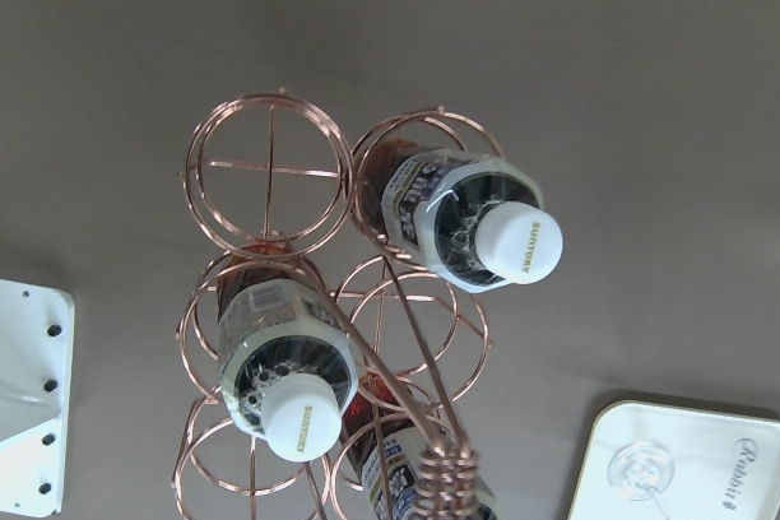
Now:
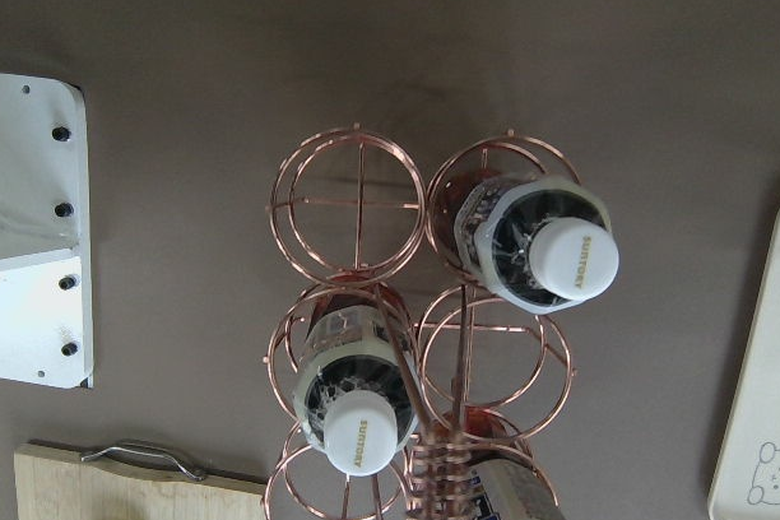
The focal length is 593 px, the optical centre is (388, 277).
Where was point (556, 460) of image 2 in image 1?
out of view
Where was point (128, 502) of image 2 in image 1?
out of view
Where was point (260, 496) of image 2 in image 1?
out of view
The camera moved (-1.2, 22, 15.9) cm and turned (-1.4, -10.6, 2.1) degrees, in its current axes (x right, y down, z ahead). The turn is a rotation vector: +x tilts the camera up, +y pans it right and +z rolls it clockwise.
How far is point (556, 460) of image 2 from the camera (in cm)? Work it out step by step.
Same point in image 1: out of view, so can't triangulate
Estimated depth ≈ 50.7 cm
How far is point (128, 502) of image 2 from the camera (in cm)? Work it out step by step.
Same point in image 1: out of view, so can't triangulate
Estimated depth ≈ 55.2 cm
